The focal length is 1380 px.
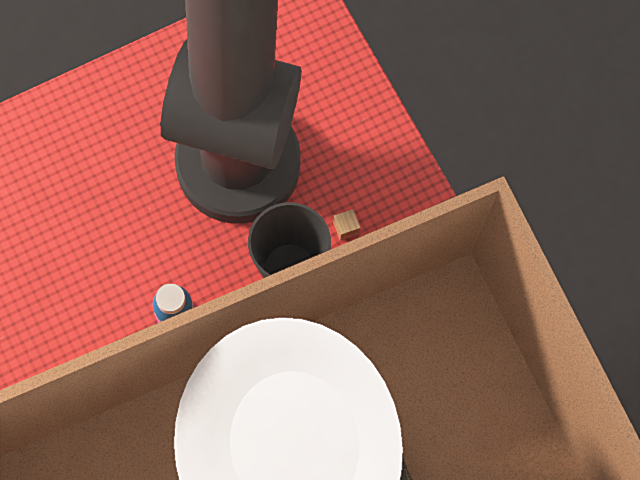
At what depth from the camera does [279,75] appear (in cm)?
137.7

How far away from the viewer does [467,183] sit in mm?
2533

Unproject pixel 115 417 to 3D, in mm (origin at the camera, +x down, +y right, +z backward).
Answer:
(194, -223, -1505)

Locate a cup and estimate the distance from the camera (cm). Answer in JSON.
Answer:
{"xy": [287, 237], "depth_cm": 154.7}

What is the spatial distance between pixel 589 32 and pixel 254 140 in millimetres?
1411

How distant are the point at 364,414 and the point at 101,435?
0.359 m

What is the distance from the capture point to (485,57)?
2608 mm

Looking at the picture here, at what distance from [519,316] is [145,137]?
479 mm

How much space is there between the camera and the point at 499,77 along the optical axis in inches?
102.21

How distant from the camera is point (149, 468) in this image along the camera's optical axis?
4.886ft

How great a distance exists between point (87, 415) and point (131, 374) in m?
0.115

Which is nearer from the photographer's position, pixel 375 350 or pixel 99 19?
pixel 375 350

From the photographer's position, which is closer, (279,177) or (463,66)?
(279,177)

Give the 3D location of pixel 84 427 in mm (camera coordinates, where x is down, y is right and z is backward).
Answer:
(204, -256, -1501)

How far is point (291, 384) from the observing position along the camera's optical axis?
51.88 inches

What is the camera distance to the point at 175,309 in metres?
1.453

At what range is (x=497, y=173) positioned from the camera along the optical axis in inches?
99.98

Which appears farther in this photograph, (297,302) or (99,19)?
(99,19)
